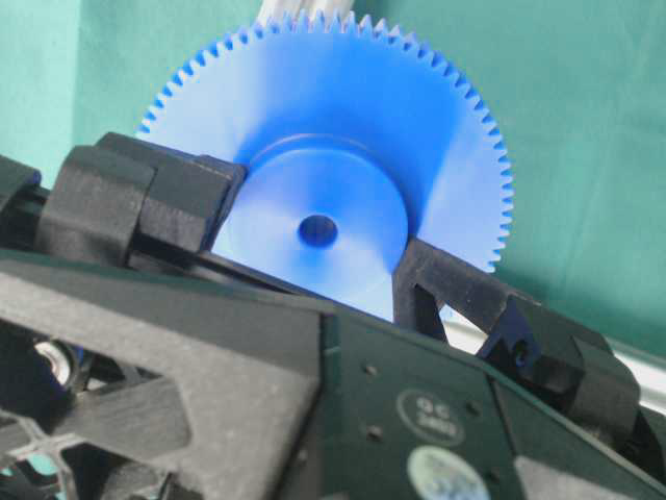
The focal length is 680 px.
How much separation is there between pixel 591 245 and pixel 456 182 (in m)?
0.170

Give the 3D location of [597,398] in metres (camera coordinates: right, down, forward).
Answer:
(0.050, 0.026, 0.125)

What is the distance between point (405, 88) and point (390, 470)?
0.376 ft

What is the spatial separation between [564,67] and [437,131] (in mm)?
147

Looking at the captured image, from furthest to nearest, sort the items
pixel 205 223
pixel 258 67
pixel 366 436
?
pixel 258 67 → pixel 205 223 → pixel 366 436

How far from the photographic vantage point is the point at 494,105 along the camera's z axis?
290 millimetres

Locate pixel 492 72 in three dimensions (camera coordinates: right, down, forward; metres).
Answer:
(0.069, -0.078, 0.284)

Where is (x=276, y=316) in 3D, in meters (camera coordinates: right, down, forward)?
(-0.008, 0.009, 0.102)

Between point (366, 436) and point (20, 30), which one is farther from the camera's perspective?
point (20, 30)

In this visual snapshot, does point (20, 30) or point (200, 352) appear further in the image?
point (20, 30)

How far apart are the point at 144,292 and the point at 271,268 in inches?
3.18

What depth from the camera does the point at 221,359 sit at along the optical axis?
9.0 cm

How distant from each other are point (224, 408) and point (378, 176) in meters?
0.093

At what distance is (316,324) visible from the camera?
103 mm

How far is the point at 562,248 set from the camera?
1.043 feet

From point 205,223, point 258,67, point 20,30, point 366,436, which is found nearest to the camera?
point 366,436

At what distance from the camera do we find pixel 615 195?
0.316 m

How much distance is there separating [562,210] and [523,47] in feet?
0.252

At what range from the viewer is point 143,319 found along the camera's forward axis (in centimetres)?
9.1

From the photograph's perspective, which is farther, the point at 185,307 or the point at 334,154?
the point at 334,154

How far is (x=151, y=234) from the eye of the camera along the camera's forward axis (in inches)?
4.85

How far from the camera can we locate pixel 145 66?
25.6 cm

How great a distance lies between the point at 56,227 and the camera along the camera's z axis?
115 millimetres
